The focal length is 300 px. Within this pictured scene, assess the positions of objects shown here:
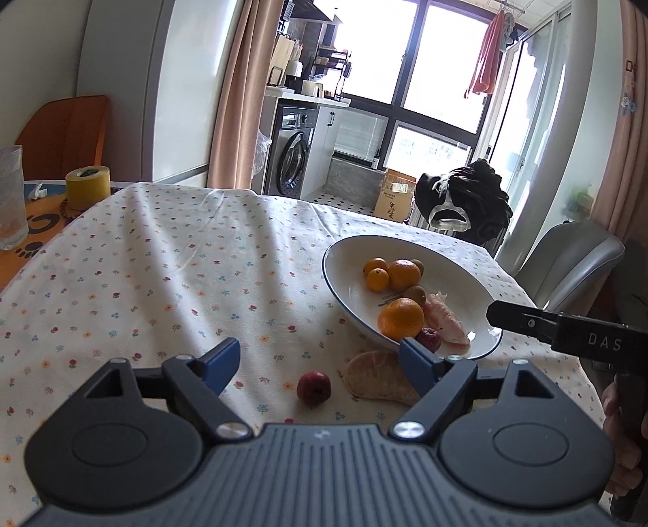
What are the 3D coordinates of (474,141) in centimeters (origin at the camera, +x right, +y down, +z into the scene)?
(140.7, -117.9, 231.4)

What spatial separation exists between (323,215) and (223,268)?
0.234m

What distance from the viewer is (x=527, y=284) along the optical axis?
109.6cm

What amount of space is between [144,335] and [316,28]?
3072 millimetres

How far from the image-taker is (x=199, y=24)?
27.11 inches

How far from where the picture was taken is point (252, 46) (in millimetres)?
940

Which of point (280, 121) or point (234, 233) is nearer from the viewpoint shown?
point (234, 233)

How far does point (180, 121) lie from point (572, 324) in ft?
3.633

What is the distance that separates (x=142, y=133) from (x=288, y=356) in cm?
91.4

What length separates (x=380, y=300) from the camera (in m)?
0.323

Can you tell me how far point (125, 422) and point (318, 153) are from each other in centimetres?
249.5

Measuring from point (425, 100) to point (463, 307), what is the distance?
267.1 cm

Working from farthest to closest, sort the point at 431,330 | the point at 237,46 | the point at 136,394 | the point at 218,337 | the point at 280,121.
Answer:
the point at 280,121 → the point at 237,46 → the point at 431,330 → the point at 218,337 → the point at 136,394

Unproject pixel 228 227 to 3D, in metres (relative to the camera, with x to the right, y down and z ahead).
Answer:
(-0.126, -0.059, 0.394)

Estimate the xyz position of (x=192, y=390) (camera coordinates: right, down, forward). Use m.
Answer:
(-0.036, 0.033, 0.074)

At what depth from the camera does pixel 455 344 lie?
0.921 feet

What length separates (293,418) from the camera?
19.3cm

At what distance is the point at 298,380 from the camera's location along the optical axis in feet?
0.727

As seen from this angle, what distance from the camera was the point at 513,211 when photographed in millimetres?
1254

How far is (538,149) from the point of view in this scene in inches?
44.53

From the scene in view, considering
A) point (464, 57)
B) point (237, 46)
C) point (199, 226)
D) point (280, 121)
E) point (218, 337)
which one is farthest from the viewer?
point (464, 57)

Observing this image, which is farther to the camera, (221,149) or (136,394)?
(221,149)

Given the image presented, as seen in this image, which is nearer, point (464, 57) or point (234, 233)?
point (234, 233)
